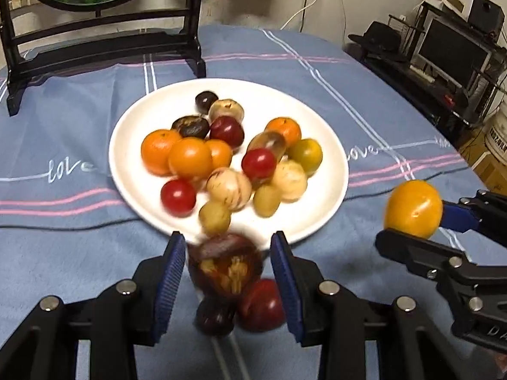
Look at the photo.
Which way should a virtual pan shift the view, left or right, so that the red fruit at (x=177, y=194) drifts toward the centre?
left
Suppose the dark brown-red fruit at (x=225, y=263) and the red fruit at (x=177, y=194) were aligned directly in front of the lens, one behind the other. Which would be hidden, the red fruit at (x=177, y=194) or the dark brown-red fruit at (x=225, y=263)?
the red fruit
